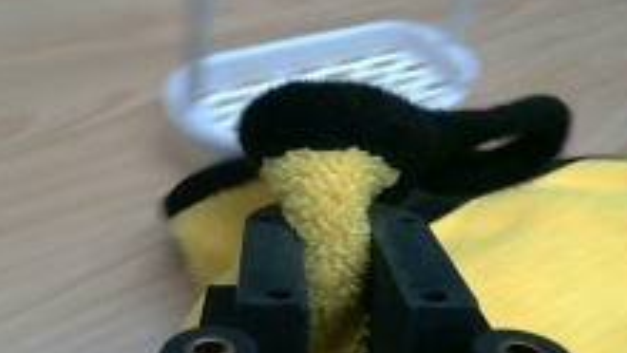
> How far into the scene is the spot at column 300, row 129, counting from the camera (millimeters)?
Roughly 119 millimeters
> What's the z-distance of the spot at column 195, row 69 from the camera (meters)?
Roughly 0.243 meters
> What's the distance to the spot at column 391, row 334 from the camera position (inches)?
Roughly 3.3 inches
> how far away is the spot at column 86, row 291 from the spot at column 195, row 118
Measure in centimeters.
Roughly 8.3 centimeters
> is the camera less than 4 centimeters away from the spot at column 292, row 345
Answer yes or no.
No
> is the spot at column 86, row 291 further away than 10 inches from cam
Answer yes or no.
No
